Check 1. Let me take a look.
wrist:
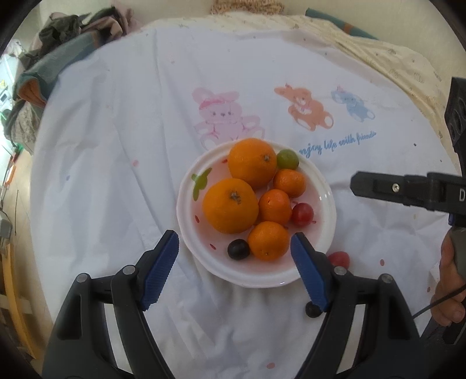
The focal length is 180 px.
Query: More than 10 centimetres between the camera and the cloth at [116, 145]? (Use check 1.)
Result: yep
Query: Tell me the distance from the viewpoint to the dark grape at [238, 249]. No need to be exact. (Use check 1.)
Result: It's 18 centimetres away.
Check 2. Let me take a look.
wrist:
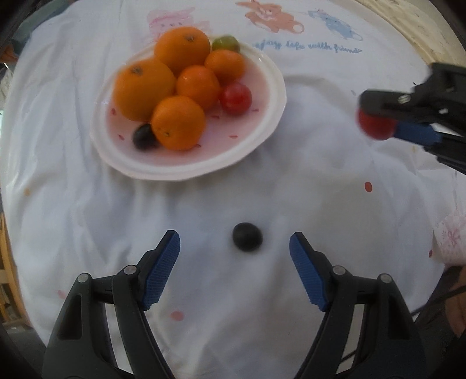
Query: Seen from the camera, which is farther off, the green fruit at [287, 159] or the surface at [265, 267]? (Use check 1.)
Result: The green fruit at [287, 159], by depth.
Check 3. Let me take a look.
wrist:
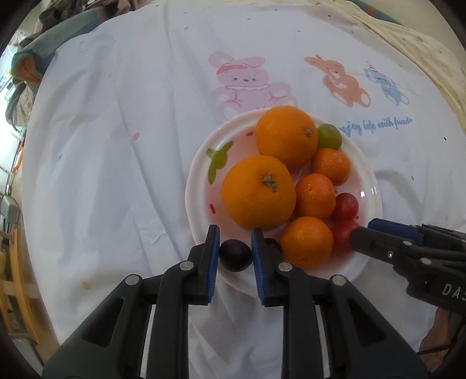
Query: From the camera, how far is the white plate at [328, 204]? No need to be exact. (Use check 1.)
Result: I'd estimate 21 centimetres.
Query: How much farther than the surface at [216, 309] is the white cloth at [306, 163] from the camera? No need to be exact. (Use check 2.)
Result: My estimate is 3 centimetres.
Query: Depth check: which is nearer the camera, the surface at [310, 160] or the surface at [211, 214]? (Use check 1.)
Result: Should be the surface at [211, 214].
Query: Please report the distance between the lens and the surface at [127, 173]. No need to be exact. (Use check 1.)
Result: The camera is 22 centimetres from the surface at [127, 173].
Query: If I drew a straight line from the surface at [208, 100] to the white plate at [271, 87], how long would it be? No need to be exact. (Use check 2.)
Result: Roughly 6 centimetres.
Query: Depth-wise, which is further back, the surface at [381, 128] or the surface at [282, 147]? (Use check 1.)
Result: It would be the surface at [381, 128].
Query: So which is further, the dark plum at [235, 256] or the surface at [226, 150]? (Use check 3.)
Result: The more distant is the surface at [226, 150].
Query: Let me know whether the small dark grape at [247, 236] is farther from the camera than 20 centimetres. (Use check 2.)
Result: nope
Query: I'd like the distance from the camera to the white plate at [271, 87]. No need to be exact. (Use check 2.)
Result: Its depth is about 16 centimetres.
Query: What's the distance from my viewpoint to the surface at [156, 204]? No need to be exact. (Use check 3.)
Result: It's roughly 15 centimetres from the lens.
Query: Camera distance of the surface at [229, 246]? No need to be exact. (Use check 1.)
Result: 19 centimetres or so.
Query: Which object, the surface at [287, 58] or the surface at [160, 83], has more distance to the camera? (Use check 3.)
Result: The surface at [287, 58], by depth.
